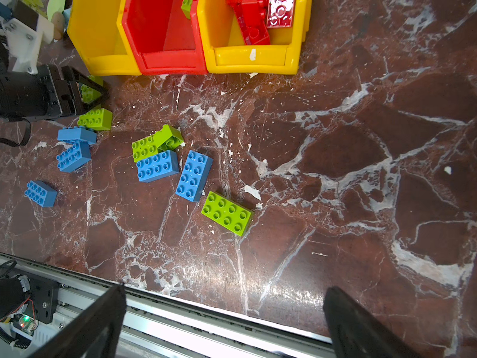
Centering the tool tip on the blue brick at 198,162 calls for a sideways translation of 0.030 meters to the left.
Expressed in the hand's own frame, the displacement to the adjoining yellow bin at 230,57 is 0.014 meters to the right, 0.103 meters up and 0.236 meters forward.
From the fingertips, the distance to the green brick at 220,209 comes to 0.173 meters.
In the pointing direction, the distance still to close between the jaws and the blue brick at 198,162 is 0.202 meters.
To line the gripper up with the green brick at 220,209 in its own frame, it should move 0.001 meters to the right and 0.065 meters down.
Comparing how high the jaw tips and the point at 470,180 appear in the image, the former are lower.
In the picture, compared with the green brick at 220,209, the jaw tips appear lower.
